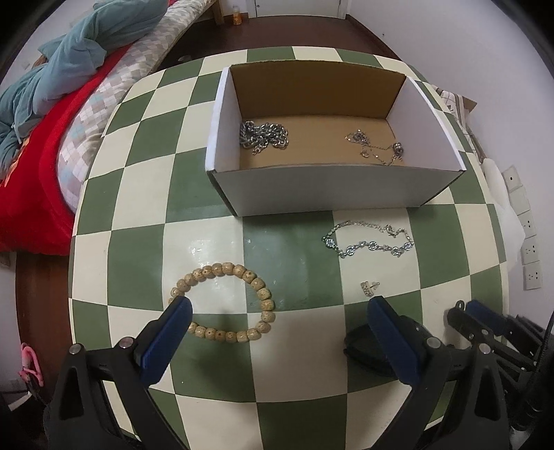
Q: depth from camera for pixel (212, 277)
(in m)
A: 0.164 m
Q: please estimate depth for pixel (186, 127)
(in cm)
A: 20.9 cm
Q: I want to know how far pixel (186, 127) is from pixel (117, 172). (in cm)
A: 10.4 cm
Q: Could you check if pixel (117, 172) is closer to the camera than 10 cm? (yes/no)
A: no
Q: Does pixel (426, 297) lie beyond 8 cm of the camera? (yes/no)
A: yes
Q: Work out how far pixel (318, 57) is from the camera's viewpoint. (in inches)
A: 9.7 in
